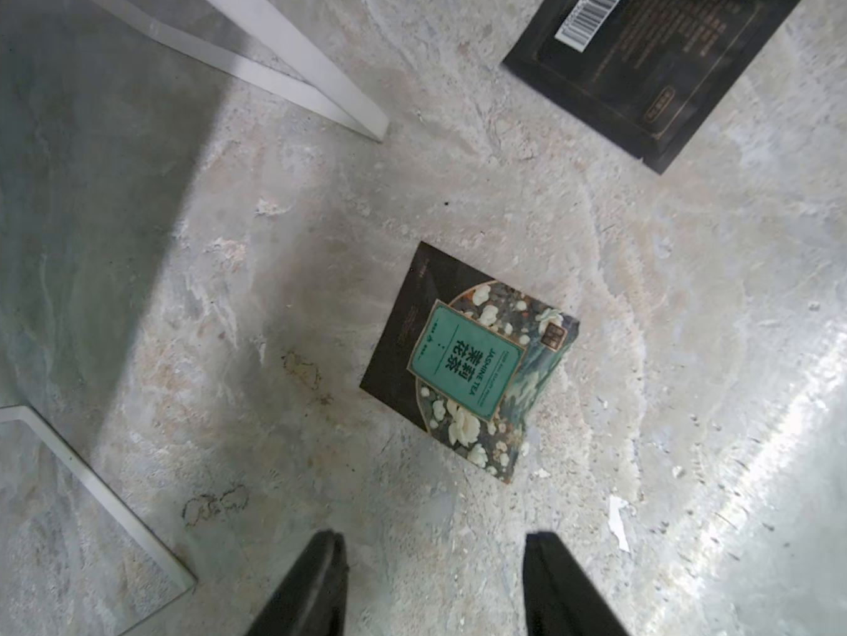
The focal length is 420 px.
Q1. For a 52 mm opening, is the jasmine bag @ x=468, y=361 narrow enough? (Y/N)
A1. N

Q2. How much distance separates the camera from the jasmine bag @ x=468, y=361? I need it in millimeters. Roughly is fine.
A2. 205

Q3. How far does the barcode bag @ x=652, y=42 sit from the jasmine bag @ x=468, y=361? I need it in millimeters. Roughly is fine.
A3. 154

